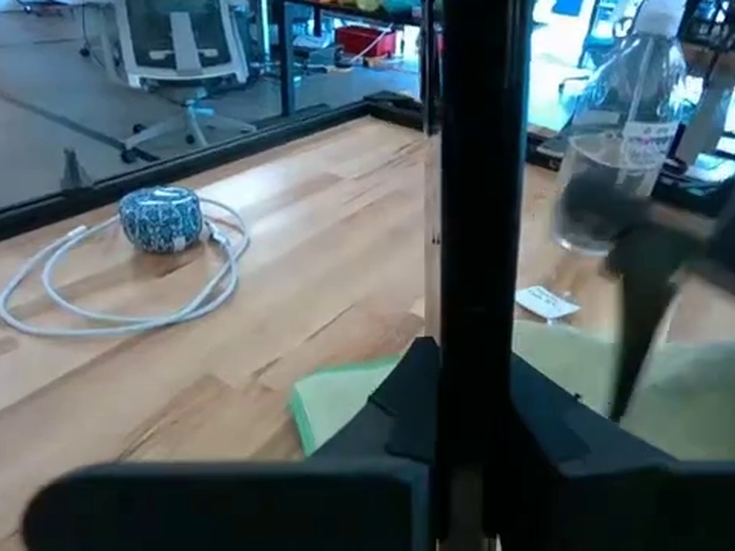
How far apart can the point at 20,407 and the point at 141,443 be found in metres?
0.078

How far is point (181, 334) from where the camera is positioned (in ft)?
1.168

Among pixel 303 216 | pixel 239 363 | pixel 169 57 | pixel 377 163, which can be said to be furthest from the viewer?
pixel 169 57

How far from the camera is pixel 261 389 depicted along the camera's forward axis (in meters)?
0.316

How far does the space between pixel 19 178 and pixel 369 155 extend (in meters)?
2.461

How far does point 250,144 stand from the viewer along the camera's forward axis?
62.8 cm

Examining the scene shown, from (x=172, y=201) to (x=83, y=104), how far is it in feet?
11.763

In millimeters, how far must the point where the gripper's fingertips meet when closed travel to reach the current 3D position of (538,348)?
258

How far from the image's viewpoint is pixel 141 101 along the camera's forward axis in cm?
353.3

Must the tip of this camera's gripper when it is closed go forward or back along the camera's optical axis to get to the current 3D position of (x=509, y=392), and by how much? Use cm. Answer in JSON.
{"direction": "back", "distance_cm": 3.3}

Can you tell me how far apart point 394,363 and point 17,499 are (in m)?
0.209

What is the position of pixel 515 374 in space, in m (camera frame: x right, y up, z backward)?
(0.025, -0.017, -0.083)

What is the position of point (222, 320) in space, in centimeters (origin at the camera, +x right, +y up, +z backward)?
(-10.4, -3.3, -37.0)

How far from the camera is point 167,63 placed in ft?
8.207

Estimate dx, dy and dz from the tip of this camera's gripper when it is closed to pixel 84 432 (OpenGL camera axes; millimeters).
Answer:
(-176, -67, -179)

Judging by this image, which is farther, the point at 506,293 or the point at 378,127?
the point at 378,127

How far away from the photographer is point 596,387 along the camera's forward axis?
12.31 inches

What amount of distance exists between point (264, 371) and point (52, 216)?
27.5cm

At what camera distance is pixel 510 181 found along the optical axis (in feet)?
0.209

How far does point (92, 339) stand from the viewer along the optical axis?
13.73 inches

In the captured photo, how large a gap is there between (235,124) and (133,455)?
3040 millimetres

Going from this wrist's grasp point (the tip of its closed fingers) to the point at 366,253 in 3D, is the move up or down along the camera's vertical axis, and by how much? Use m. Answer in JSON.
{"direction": "up", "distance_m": 0.040}

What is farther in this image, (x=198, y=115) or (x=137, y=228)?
(x=198, y=115)

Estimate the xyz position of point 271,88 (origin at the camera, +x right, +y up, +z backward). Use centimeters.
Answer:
(-71.2, 141.2, -382.0)

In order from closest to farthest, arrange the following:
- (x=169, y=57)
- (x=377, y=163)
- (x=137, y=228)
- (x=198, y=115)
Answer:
(x=137, y=228) → (x=377, y=163) → (x=169, y=57) → (x=198, y=115)

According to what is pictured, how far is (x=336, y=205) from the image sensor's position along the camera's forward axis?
528mm
